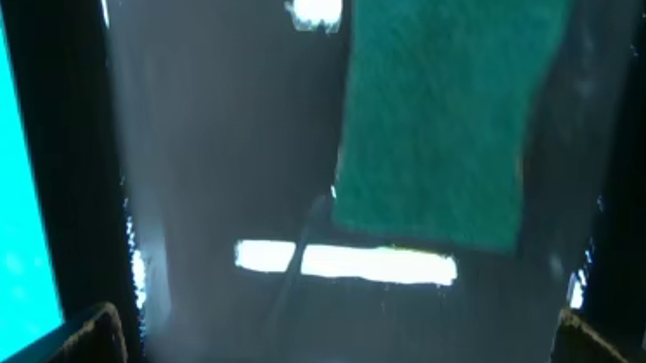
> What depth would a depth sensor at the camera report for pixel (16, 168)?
Approx. 22.7 centimetres
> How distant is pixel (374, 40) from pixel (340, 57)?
Approx. 1.3 centimetres
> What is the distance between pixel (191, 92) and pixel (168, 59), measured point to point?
Approx. 1.4 centimetres
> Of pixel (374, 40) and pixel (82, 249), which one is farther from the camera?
Pixel (82, 249)
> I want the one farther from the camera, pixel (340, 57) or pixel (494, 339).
Pixel (494, 339)
